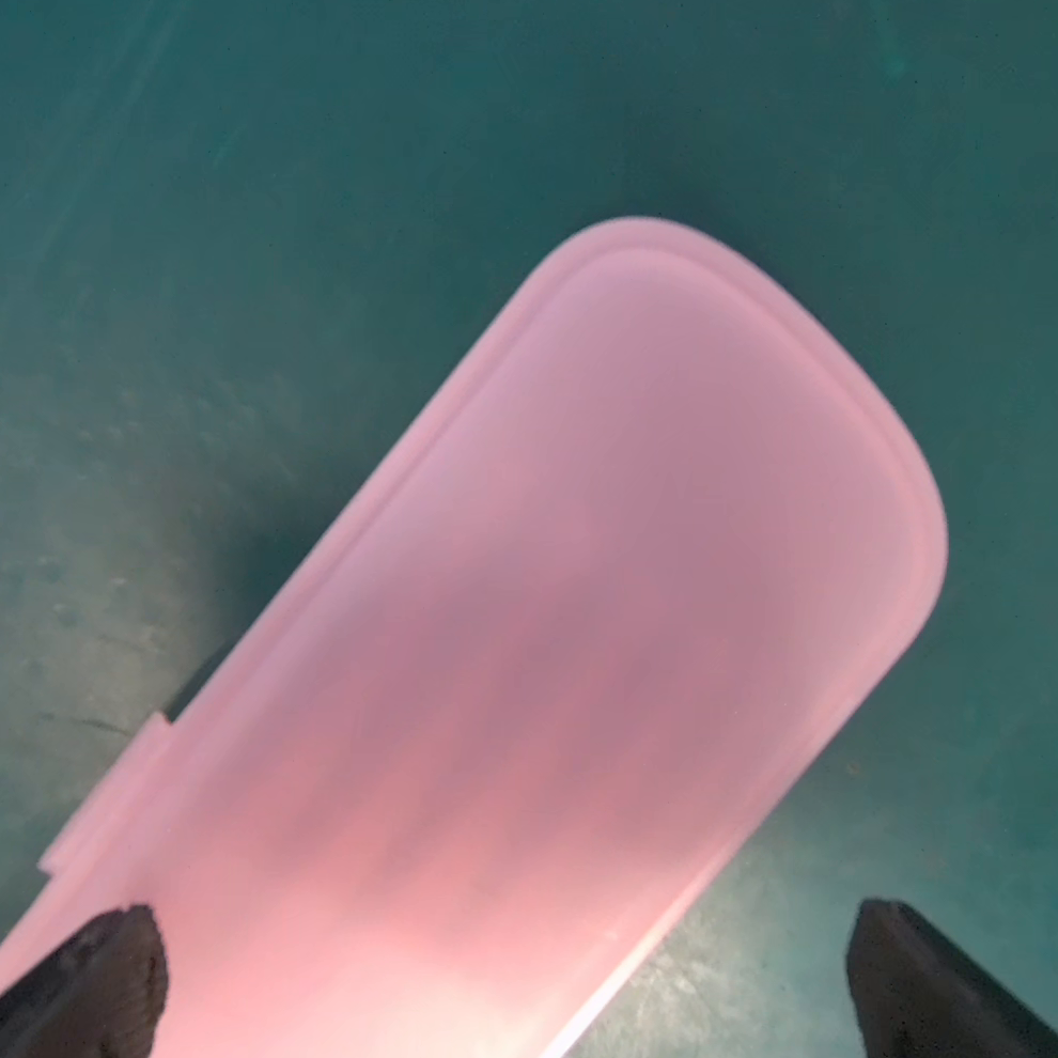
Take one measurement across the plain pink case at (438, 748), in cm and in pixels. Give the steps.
Actual size ≈ 8.0 cm
Opposite edges: (270, 604), (660, 939)
Size in the image = sqrt((660 - 270)^2 + (939 - 604)^2) = 514 px
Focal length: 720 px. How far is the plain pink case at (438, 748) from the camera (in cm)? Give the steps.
Depth = focal length * actual size / size in the image = 720 * 8.0 / 514 = 11.2 cm
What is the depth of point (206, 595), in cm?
10.7
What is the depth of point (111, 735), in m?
0.11
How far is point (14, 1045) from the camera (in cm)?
6.8
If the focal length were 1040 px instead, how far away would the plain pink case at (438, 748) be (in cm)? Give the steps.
Depth = focal length * actual size / size in the image = 1040 * 8.0 / 514 = 16.2 cm
